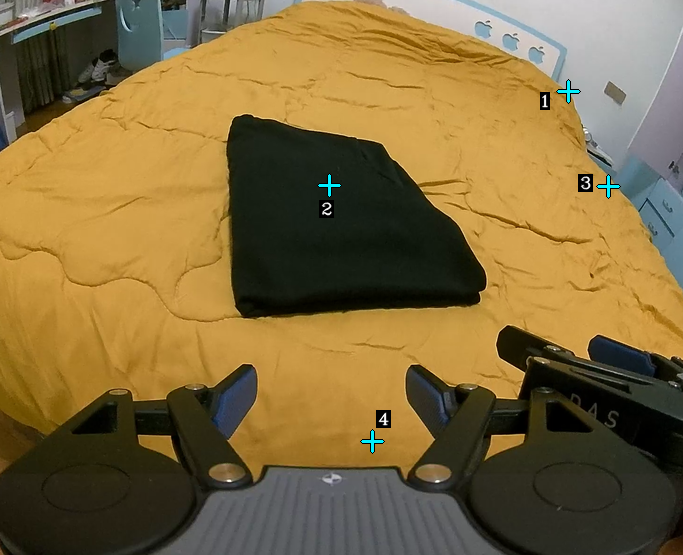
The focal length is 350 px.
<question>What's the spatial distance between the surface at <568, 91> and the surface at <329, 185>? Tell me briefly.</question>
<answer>The distance is about 213.7cm.</answer>
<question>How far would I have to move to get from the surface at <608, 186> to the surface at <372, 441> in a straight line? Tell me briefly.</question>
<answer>Roughly 114.0cm.</answer>
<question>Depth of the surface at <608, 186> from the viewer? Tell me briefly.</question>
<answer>Close to 88.5cm.</answer>
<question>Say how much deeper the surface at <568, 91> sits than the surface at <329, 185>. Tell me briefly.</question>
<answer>My estimate is 119.5cm.</answer>
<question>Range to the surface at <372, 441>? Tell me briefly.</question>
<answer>It's 24.4cm away.</answer>
